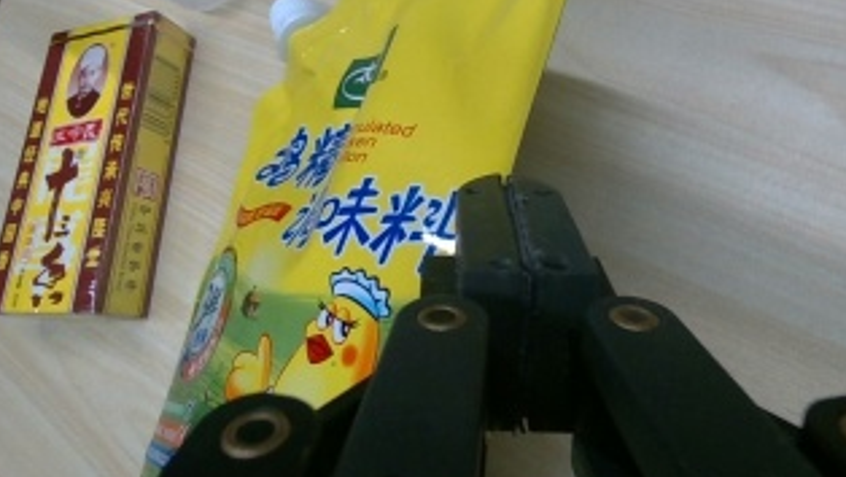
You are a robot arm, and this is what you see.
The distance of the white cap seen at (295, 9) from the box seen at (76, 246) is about 0.118 m.
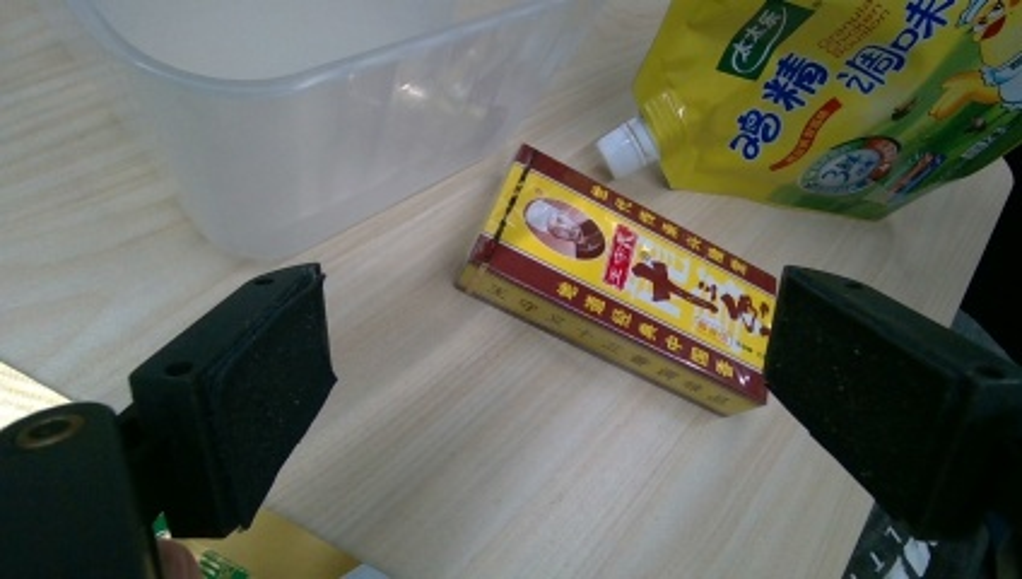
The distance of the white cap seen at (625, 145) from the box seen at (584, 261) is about 0.071 m.
